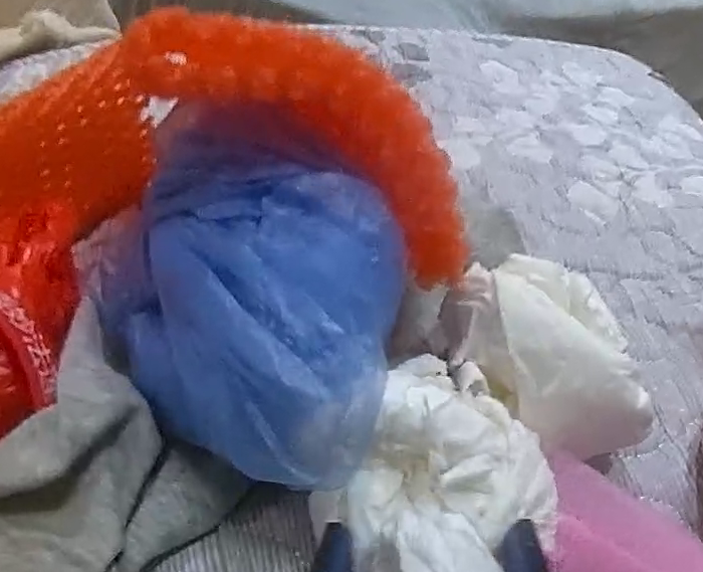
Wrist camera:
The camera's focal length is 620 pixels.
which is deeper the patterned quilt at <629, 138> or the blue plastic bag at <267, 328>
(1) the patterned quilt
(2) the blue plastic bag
(1)
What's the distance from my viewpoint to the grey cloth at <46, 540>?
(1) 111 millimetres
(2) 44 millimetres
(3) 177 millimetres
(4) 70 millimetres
(1)
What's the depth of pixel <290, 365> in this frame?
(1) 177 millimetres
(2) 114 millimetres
(2)
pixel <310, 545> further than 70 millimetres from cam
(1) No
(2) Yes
(2)
